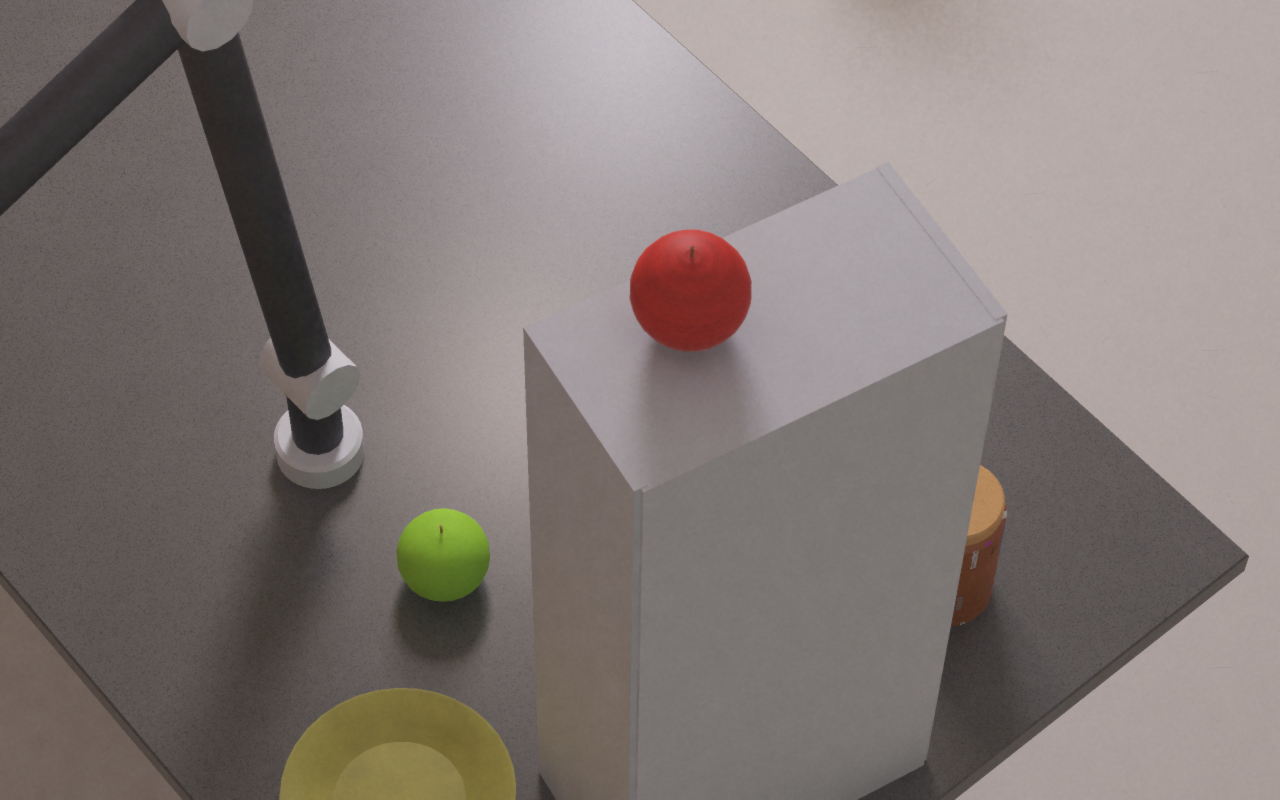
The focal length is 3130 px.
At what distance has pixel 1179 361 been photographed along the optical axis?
4045 mm

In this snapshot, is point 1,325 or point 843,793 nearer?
point 843,793

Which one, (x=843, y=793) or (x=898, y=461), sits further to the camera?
(x=843, y=793)

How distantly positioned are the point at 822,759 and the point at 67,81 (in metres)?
0.831

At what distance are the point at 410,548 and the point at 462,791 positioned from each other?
221 mm

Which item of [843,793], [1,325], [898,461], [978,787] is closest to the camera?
[898,461]

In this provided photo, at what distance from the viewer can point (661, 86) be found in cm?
313.7

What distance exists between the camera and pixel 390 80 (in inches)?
123.54

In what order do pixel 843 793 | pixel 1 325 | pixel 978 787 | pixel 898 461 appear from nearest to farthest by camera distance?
pixel 898 461 → pixel 843 793 → pixel 1 325 → pixel 978 787

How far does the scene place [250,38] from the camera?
10.391ft

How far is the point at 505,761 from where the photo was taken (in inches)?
105.63

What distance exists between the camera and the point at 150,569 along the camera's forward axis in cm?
281.2

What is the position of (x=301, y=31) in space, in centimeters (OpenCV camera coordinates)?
(-34.3, -37.4, 317.3)

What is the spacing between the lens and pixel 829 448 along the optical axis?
217.5 centimetres

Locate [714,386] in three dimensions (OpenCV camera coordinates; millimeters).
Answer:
(51, -9, 2133)

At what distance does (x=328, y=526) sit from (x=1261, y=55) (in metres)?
1.977

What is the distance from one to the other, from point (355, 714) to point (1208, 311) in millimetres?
1741

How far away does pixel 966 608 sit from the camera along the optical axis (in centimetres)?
276.0

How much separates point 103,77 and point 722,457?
1.823ft

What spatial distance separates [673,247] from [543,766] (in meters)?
0.714

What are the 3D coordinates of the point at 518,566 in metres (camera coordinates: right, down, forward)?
(-0.109, 0.150, 2.818)

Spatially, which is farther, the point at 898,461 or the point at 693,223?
the point at 693,223

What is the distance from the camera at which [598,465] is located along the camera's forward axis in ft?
7.002
